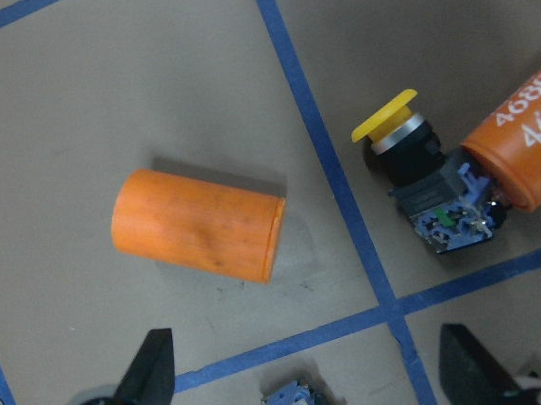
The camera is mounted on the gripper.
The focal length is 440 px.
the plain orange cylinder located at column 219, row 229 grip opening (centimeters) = 4
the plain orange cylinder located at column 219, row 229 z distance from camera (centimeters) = 21
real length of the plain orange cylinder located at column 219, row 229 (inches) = 3
